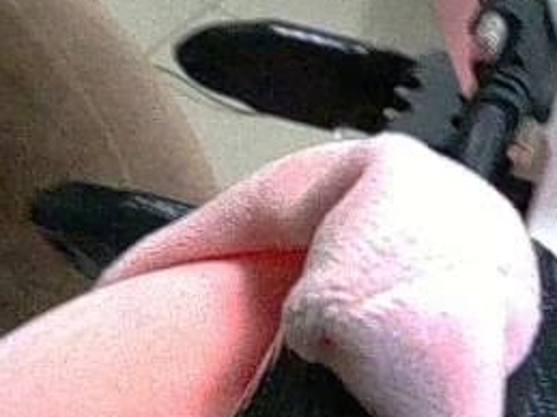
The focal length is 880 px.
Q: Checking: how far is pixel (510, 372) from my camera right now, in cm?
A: 6.6cm.
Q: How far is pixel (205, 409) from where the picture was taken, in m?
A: 0.093m.
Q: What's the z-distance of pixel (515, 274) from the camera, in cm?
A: 6.8cm.
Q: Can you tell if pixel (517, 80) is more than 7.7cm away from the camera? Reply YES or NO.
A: YES.
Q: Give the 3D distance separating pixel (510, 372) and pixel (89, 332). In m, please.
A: 0.058m.
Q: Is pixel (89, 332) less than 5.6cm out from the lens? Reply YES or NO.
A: NO.
